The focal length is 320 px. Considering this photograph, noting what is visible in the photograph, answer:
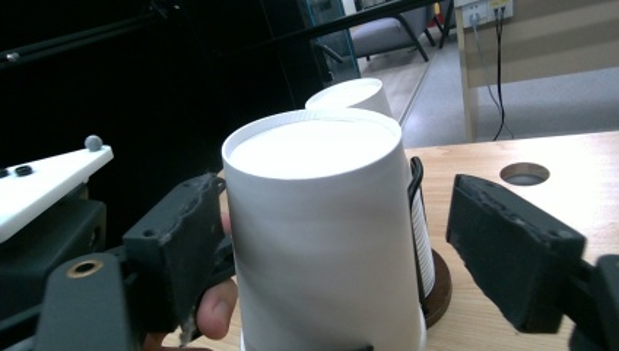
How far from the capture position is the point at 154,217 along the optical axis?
7.2 cm

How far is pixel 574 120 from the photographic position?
1.51 metres

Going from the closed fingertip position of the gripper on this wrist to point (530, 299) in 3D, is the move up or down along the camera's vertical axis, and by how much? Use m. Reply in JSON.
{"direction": "down", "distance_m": 0.020}

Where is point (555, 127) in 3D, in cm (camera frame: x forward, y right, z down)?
(150.4, 118.0, -22.6)

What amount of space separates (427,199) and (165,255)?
38.1 cm

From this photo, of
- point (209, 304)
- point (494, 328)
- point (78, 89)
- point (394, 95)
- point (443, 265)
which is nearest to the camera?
point (209, 304)

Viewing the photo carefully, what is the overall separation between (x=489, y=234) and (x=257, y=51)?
141.5 cm

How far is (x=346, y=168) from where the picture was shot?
83 mm

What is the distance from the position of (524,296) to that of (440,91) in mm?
2511

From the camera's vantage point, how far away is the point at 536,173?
374 mm

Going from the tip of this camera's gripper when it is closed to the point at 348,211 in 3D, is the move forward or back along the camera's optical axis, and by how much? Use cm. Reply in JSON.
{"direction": "back", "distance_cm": 2.7}

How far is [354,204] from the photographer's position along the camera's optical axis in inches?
3.34

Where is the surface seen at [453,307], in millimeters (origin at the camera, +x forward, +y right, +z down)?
(272, 125, 114)

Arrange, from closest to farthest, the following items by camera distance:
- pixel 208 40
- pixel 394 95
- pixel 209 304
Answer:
pixel 209 304, pixel 208 40, pixel 394 95

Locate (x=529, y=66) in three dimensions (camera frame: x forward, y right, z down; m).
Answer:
(1.263, 0.885, -0.435)

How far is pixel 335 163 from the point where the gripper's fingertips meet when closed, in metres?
0.03

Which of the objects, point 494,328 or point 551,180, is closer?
point 494,328

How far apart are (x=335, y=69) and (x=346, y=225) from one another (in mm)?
1795

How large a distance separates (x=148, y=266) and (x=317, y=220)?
41 mm

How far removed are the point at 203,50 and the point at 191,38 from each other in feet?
0.21

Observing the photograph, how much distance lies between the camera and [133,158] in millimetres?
1162

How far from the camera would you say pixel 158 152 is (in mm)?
1261

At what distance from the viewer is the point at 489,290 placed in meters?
0.08

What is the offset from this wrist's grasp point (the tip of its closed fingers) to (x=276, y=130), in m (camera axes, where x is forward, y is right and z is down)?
(0.003, -0.020, -0.023)

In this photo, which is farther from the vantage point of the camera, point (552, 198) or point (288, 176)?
point (552, 198)

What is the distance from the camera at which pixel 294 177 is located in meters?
0.08
